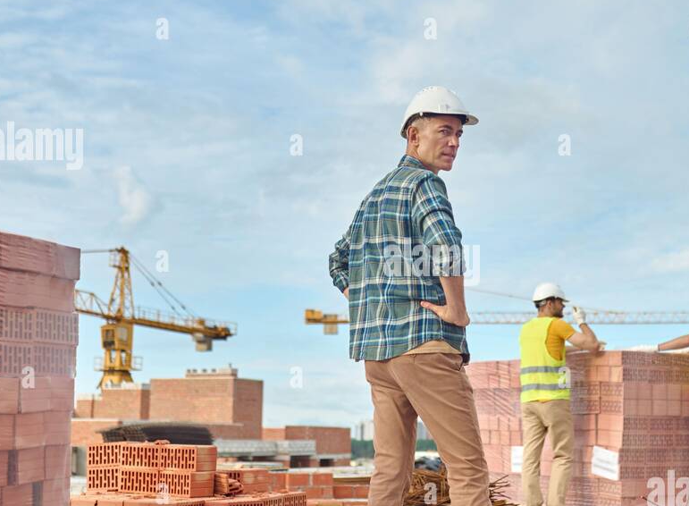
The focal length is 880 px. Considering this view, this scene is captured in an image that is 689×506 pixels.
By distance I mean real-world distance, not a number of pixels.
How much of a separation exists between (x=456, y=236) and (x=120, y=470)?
368cm

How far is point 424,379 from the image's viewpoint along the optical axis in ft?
12.1

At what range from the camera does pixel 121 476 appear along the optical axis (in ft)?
20.7

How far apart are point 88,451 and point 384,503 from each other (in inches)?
137

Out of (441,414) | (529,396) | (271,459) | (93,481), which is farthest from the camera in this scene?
(271,459)

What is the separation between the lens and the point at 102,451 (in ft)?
21.2

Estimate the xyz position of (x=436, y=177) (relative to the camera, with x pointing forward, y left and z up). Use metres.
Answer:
(3.87, -0.40, 0.33)

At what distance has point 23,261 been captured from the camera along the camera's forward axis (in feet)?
14.8

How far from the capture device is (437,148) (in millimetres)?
3976

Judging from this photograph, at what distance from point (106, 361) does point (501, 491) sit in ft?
161

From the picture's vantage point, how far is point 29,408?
4433 millimetres

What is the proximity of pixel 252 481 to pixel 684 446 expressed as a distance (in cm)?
471

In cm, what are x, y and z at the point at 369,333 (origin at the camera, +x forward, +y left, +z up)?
(387, -11, -36)

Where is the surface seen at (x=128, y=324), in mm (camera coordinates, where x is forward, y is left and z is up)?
(57204, 13559, -4530)

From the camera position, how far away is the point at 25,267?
4511mm

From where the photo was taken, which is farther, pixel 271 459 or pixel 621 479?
pixel 271 459

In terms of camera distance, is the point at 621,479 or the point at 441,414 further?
the point at 621,479

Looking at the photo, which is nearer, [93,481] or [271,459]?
[93,481]

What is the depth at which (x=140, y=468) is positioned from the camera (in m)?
6.23

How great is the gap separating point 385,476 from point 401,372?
0.48 metres

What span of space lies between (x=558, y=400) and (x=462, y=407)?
16.1ft

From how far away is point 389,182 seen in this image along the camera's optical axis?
3956 millimetres

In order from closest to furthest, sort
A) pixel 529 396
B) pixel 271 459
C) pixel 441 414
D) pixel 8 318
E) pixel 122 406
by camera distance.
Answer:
1. pixel 441 414
2. pixel 8 318
3. pixel 529 396
4. pixel 271 459
5. pixel 122 406
